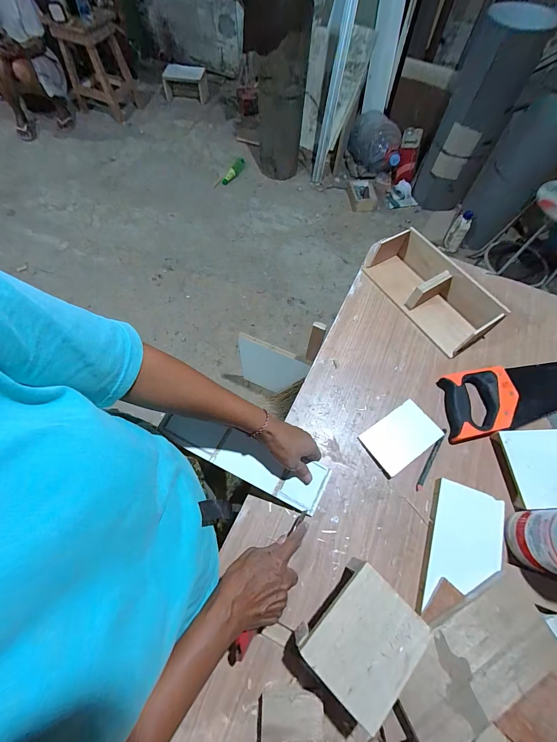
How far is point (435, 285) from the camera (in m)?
0.59
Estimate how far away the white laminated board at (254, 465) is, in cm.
44.9
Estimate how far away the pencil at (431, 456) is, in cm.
50.2
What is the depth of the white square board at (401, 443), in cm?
51.5
